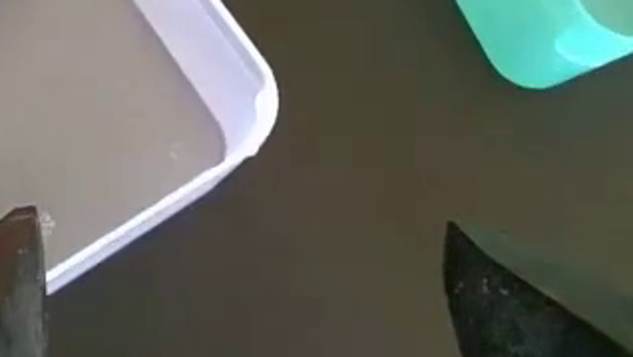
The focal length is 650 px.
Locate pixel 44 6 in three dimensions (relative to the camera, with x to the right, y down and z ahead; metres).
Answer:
(-0.112, -0.071, 0.252)

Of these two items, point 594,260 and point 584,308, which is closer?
point 584,308

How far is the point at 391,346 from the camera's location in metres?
0.255

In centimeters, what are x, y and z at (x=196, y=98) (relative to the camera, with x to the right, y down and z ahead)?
(-4.9, -3.2, 25.9)

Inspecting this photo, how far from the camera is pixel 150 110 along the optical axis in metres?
0.255

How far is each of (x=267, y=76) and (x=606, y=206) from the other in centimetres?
16.5

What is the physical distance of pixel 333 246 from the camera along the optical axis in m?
0.259

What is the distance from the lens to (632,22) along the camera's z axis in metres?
0.305

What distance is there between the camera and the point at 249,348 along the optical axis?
241 mm

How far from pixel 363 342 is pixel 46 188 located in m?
0.134

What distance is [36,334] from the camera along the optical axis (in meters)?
0.082

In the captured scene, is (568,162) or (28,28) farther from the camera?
(568,162)

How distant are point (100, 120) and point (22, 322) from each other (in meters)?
0.186

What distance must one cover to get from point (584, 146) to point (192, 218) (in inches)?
6.61

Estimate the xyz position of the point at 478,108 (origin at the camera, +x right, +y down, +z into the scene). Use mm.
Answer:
(67, -30, 286)

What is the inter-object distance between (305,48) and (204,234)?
9.1 centimetres

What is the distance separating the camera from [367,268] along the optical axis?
10.23 inches

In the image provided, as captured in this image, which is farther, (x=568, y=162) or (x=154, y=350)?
(x=568, y=162)

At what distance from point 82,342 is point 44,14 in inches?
5.17

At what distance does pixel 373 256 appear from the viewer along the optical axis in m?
0.262

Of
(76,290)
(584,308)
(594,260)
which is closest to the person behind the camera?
(584,308)

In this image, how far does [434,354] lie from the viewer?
0.260 metres

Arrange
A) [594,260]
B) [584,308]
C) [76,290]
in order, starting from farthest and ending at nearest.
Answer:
[594,260]
[76,290]
[584,308]
